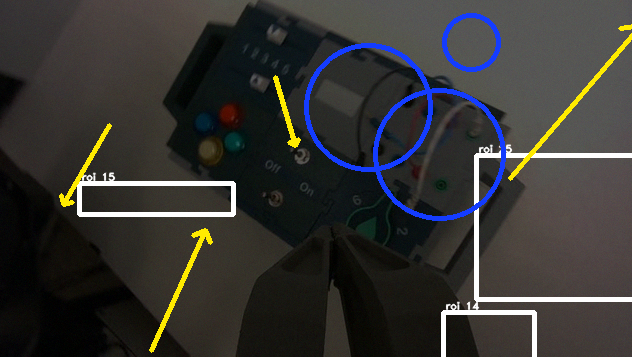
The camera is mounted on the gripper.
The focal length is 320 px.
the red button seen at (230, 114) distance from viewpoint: 35.6 centimetres.
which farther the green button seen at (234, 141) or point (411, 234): The green button seen at (234, 141).
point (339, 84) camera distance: 33.5 centimetres.
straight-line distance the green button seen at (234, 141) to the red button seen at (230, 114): 3.2 centimetres.
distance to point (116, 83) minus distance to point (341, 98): 19.2 centimetres.
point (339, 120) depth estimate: 33.0 centimetres.
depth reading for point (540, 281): 30.5 centimetres.
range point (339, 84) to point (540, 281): 28.0 centimetres.
